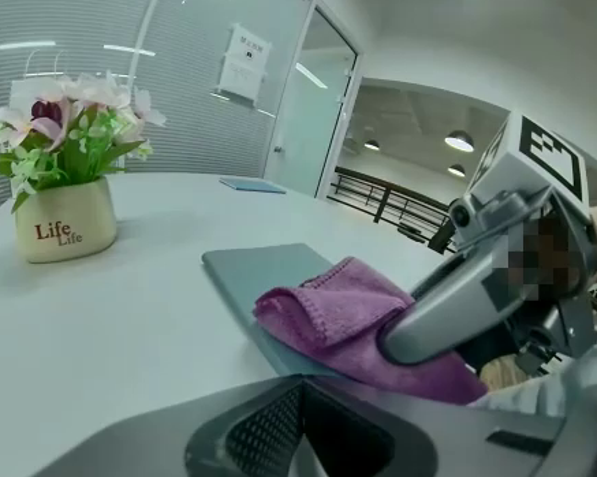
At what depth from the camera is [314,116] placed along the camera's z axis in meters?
2.133

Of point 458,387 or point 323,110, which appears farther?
point 323,110

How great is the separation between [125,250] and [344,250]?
0.331m

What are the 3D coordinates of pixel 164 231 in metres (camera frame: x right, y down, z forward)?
(-0.191, -0.015, 0.269)

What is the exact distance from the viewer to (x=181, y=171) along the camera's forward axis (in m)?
1.247

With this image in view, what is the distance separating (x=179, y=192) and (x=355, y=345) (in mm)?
547

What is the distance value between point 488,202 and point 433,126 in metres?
4.611

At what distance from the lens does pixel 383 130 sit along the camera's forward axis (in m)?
4.024

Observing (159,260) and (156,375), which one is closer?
(156,375)

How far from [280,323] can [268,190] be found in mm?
678

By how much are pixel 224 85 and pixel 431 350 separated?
1676mm

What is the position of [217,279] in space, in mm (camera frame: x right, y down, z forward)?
(-77, 38, 186)

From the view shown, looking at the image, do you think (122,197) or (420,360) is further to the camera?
(122,197)

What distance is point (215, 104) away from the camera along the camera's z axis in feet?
4.049

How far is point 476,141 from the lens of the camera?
298.6cm

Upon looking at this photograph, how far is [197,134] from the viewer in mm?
1233

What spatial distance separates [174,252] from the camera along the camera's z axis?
22.6cm

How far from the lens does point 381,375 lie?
3.55 inches

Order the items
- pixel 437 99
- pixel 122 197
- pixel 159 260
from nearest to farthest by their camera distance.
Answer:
pixel 159 260 < pixel 122 197 < pixel 437 99

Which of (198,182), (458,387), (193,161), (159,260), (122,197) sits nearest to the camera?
(458,387)

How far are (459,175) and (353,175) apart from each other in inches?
111.24

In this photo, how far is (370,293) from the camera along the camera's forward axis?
4.40 inches

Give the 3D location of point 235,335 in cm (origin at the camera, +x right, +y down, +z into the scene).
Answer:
(-4.7, 7.1, 13.8)
